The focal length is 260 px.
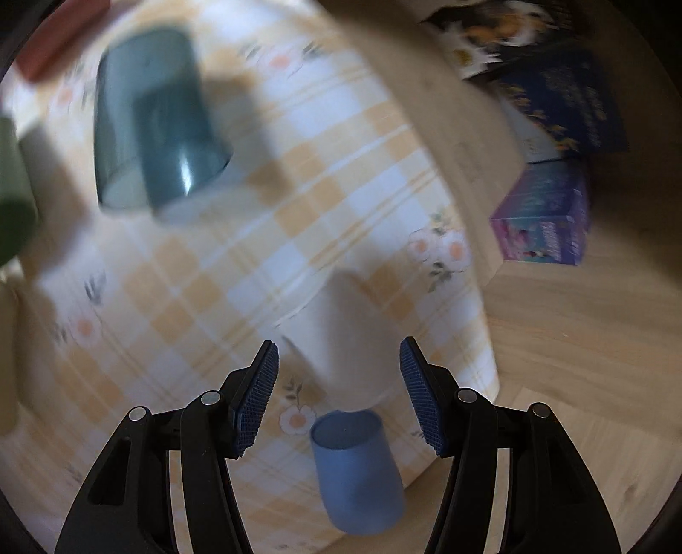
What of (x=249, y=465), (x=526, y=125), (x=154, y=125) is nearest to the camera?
(x=154, y=125)

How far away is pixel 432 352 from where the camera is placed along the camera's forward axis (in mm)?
230

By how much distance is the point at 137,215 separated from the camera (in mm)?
124

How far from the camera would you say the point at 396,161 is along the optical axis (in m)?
0.190

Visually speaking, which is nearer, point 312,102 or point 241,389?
point 241,389

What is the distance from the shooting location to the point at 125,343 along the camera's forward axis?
0.417ft

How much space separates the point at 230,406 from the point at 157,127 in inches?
6.23

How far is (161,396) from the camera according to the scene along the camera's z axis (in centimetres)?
13.9

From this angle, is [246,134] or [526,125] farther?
[526,125]

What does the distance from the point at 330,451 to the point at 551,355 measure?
23.2 centimetres

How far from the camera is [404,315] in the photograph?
8.29 inches

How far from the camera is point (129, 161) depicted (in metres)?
0.114

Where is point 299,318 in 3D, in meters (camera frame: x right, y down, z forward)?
(-0.025, 0.024, 0.174)

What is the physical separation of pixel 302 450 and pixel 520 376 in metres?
0.274

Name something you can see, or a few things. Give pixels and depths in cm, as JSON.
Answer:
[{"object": "blue cup", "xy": [355, 468], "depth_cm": 14.7}, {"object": "white cup", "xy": [341, 341], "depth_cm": 18.4}, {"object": "dark teal cup", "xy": [153, 124], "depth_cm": 11.0}]

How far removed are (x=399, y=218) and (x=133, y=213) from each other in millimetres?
189

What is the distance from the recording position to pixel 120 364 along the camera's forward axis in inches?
4.94

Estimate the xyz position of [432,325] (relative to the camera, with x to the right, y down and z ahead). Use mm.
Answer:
(86, 38, 225)
